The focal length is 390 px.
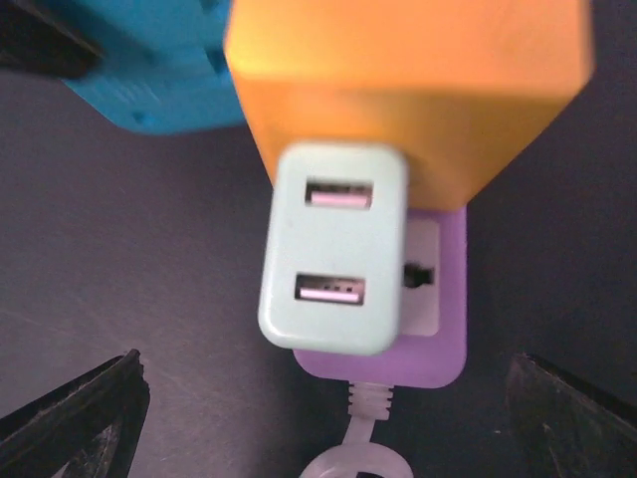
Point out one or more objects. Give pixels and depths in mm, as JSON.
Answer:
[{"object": "mint charger", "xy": [333, 259], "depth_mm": 68}]

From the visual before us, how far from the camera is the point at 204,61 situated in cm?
10.0

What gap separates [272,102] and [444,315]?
7.6 centimetres

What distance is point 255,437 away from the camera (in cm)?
13.3

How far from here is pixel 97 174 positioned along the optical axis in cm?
16.5

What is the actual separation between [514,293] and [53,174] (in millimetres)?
192

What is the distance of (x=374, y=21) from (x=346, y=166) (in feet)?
0.08

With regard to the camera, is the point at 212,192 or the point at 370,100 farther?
the point at 212,192

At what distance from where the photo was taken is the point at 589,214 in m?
0.14

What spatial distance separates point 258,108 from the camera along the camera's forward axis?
6.9 cm

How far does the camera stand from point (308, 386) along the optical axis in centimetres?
13.5

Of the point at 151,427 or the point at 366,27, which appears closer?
the point at 366,27

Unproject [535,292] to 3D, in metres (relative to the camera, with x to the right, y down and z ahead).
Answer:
(0.077, 0.018, 0.134)

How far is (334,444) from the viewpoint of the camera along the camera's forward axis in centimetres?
13.0

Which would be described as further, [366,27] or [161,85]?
[161,85]

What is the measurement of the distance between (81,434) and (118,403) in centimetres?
1.1

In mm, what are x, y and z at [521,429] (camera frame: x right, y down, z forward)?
(45, 41, 83)

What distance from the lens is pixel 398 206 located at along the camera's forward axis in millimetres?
69
